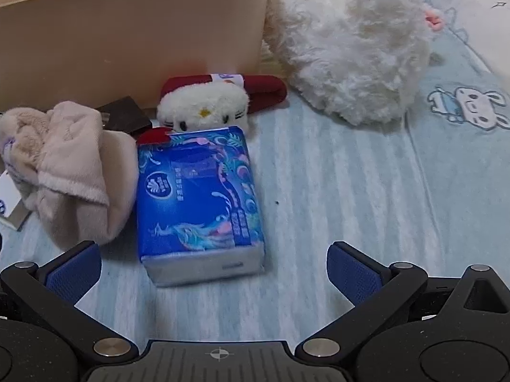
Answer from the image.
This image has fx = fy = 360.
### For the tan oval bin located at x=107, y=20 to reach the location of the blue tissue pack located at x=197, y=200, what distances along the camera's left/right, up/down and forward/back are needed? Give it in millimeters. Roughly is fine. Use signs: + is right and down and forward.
(+65, +119, -23)

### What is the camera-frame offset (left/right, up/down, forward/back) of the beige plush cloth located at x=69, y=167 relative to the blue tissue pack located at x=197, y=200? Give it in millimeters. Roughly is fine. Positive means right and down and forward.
(-64, -19, -28)

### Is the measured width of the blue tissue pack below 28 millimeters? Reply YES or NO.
NO.

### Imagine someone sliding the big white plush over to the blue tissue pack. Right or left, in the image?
left

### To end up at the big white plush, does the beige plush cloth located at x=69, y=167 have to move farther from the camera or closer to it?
farther

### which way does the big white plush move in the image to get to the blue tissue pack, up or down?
down

